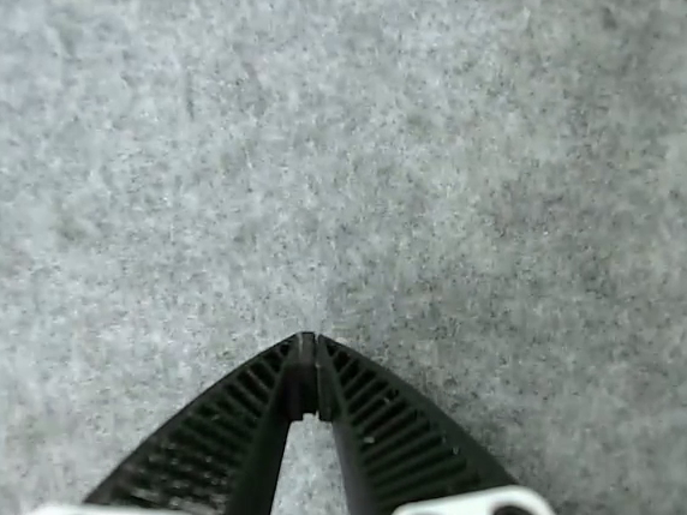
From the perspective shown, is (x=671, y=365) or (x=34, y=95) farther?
(x=34, y=95)

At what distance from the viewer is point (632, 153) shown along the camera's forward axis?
131 mm

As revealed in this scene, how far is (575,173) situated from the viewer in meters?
0.132

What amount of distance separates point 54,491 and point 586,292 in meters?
0.142

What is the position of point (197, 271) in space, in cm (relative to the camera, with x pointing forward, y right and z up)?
(14.1, -3.8, -0.4)

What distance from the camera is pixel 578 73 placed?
0.441ft

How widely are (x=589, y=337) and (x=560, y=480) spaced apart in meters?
0.033

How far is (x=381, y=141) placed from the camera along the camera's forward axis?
0.138 metres

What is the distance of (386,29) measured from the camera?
14.1 cm

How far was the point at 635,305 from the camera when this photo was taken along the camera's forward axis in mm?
128

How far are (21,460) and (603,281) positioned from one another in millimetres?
154

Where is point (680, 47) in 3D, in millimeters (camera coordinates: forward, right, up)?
(132, 81, 50)

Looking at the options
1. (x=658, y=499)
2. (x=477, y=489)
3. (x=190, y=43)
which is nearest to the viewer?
(x=477, y=489)

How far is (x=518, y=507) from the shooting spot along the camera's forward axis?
77mm

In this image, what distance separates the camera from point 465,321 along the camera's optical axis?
0.433ft

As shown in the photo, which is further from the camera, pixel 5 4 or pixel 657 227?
pixel 5 4

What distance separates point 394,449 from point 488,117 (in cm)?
8.5

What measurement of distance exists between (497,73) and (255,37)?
6.3 cm

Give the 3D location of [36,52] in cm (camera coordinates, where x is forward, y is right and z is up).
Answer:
(15.2, -8.6, 5.7)

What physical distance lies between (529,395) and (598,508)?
0.094ft

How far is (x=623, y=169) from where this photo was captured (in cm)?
13.1

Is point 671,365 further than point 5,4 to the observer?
No

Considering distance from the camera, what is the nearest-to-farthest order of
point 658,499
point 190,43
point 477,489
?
point 477,489 → point 658,499 → point 190,43
